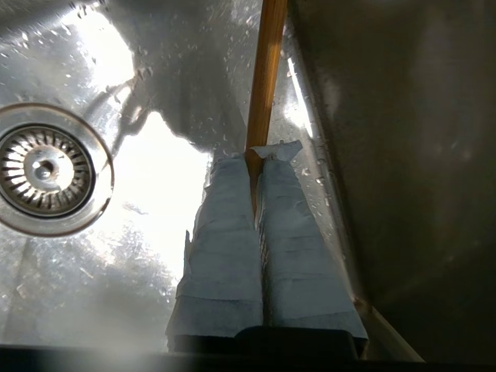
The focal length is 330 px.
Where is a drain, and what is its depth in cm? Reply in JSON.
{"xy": [38, 169], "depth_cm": 29.7}
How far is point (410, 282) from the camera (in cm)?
25.2
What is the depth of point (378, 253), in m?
0.29
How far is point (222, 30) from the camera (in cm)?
27.3
